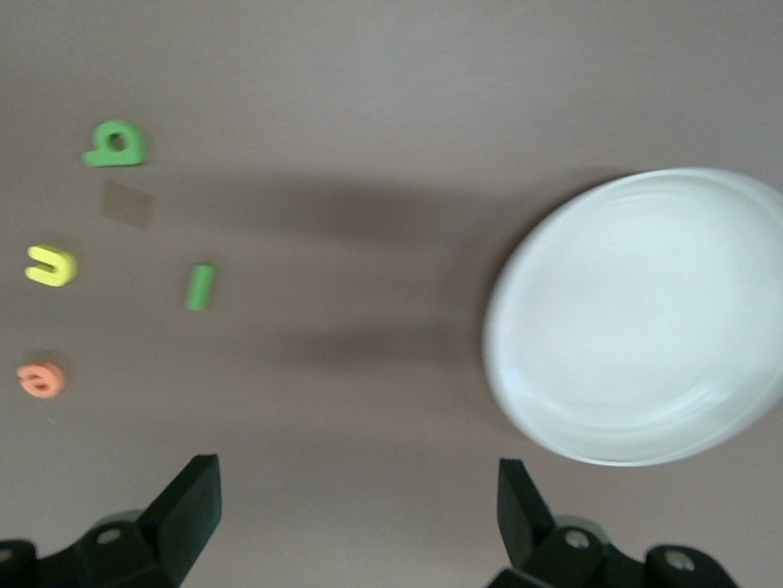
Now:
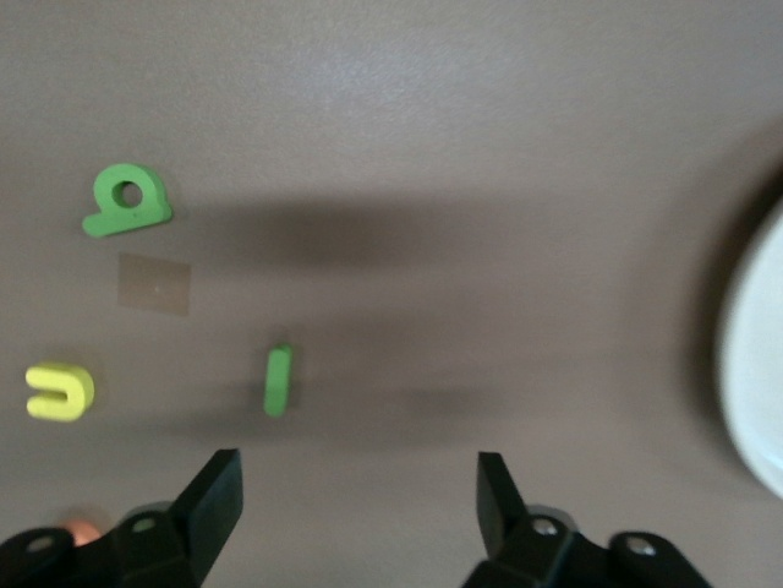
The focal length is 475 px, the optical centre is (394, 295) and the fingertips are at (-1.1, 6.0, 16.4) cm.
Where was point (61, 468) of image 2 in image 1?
[44, 319]
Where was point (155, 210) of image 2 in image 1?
[134, 156]
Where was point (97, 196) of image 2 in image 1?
[95, 139]
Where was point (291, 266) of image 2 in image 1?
[223, 211]
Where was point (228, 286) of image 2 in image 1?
[177, 216]
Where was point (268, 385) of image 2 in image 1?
[195, 289]
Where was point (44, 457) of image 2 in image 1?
[33, 309]
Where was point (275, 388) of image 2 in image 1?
[200, 292]
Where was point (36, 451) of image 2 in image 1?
[28, 304]
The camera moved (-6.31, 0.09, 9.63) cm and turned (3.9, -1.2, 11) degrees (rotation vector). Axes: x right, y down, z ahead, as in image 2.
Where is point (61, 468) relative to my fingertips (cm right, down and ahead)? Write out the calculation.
Same point in image 1: (44, 319)
Lens distortion: small
Without the rotation = (44, 319) rotated by (-3.9, 1.2, -11) degrees = (69, 416)
Shift in y = 416 - 468 = -52 px
Pixels from centre = 416 - 295 = 121 px
Depth = (focal length * move down - pixels from centre * move ahead) / shift = (475 * 0.09 - 121 * 9.63) / (-52) = (42.75 - 1165.23) / (-52) = -1122.48 / (-52) = 21.6 cm
Right of the camera ~ -15.3 cm
Down from the camera ~ 8.0 cm
From the fingertips = (right, down, depth) - fingertips = (-15.3, 8.0, 21.6) - (-1.1, 6.0, 16.4) = (-14.2, 2.0, 5.2) cm
Between the fingers? no
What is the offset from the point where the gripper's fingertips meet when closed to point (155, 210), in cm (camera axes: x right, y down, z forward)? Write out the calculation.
Same point in image 1: (134, 156)
Lens distortion: small
Without the rotation = (134, 156) rotated by (-3.9, 1.2, -11) degrees = (132, 241)
Shift in y = 241 - 210 = 31 px
Pixels from centre = 241 - 295 = -54 px
Depth = (focal length * move down - pixels from centre * move ahead) / shift = (475 * 0.09 - (-54) * 9.63) / 31 = (42.75 - (-520.02)) / 31 = 562.77 / 31 = 18.2 cm
Right of the camera = (x - centre x) * depth / focal length = (155 - 394) * 18.2 / 475 = -9.2 cm
Down from the camera = (y - centre y) * depth / focal length = (210 - 295) * 18.2 / 475 = -3.3 cm
From the fingertips = (right, down, depth) - fingertips = (-9.2, -3.3, 18.2) - (-1.1, 6.0, 16.4) = (-8.1, -9.3, 1.8) cm
Between the fingers? no
